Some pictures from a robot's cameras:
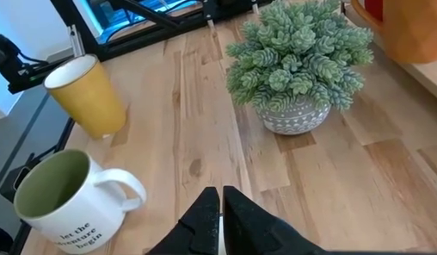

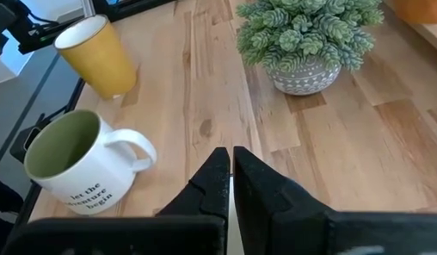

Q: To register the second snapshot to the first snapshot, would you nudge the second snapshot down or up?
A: down
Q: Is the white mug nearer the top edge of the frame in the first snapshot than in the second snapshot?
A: no
